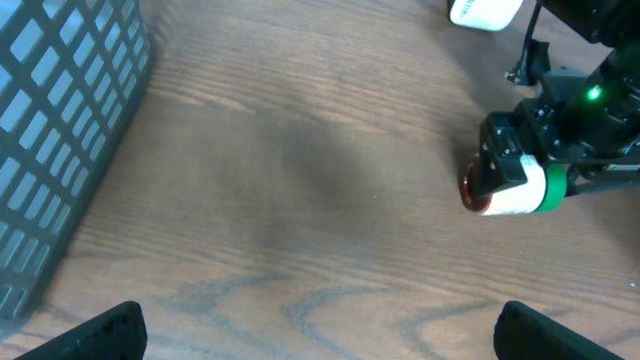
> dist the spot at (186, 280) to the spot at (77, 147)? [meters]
Roughly 0.150 m
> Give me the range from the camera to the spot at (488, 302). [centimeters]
Roughly 38.5 cm
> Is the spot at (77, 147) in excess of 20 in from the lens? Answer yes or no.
No
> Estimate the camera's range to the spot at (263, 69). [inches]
Roughly 18.3 in
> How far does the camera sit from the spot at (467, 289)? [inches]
Roughly 15.3 in
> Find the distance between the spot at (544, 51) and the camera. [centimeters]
Roughly 35.1 cm
